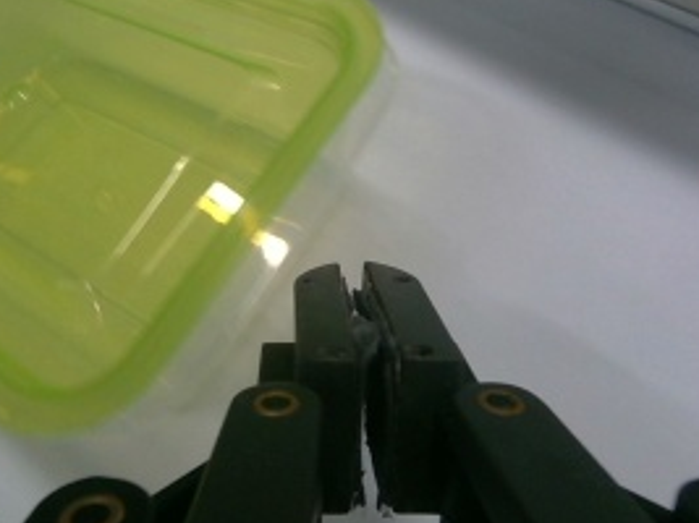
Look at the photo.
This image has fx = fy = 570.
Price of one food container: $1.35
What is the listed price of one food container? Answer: The listed price of one food container is $1.35.
Looking at this photo, what's the depth of point column 6, row 511? Give it in centimetres. Answer: 13.3 cm
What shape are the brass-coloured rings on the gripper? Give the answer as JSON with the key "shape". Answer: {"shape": "round"}
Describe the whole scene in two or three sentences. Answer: A black two-fingered gripper reaches in from the bottom of the view over a plain white surface. In the upper left is a see-through, green-tinted plastic container or lid with rounded corners, with bright reflections shining on it.
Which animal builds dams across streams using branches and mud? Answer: The beaver builds dams from branches and mud.
Depth check: is point column 666, row 409 in front of point column 278, row 103 from the camera's point of view? Answer: yep
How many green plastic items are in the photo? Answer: There is one green plastic item.
Order point column 661, row 401 and point column 181, row 257 by distance to the camera: which is closest? Answer: point column 661, row 401
Estimate the camera's range to the lid seen at column 48, row 163. Give it in centimetres. Answer: 17.8 cm
